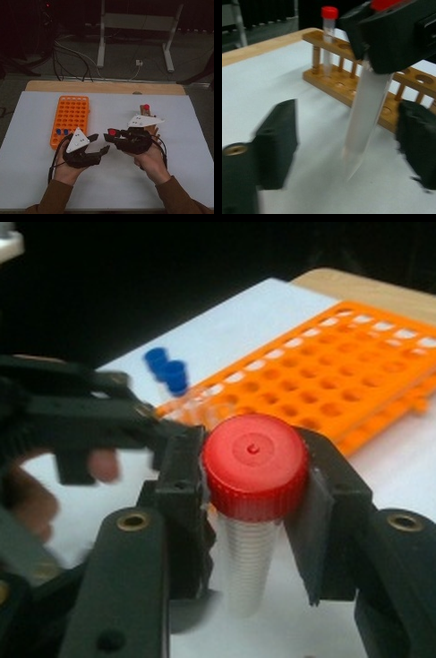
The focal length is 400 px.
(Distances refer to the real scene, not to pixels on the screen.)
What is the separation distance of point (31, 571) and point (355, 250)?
1590 mm

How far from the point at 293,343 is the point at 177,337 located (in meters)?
0.189

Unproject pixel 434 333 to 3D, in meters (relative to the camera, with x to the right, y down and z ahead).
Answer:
(0.177, -0.087, 0.325)

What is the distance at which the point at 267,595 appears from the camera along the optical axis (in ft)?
0.814

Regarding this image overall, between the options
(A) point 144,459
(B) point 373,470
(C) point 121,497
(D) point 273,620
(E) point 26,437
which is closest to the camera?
(E) point 26,437

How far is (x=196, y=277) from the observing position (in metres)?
1.134

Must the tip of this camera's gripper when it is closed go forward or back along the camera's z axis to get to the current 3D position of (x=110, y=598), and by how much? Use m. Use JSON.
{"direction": "back", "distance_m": 0.066}

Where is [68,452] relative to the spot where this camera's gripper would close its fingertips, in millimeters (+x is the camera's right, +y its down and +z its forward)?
(-75, -1, 69)

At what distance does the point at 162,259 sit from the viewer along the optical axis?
99.9cm

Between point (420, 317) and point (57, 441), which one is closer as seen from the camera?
point (57, 441)

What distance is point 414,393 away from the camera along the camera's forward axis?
32.0cm

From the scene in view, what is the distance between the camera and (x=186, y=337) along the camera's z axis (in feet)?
1.643

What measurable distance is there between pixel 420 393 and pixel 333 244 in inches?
52.10

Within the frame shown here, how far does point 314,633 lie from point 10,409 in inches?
7.84

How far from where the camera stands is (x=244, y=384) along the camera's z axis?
1.082 ft

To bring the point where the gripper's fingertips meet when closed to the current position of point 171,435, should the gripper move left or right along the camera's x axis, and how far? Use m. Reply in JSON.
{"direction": "left", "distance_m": 0.024}

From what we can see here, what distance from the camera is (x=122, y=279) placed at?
2.941 ft

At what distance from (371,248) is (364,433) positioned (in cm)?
134.4

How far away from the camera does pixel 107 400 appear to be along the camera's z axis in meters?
0.161

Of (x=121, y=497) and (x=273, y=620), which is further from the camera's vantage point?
(x=121, y=497)

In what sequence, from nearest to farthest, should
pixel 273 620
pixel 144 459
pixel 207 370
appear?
1. pixel 273 620
2. pixel 144 459
3. pixel 207 370

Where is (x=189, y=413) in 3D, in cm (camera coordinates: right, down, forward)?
(-1.8, -1.7, 24.9)

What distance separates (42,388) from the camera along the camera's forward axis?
0.169 meters

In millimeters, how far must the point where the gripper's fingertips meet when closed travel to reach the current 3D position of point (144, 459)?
254

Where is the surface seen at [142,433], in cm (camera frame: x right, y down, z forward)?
(-3.1, -0.3, 16.0)

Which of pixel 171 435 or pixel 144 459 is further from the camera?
pixel 144 459

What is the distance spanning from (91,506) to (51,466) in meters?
0.076
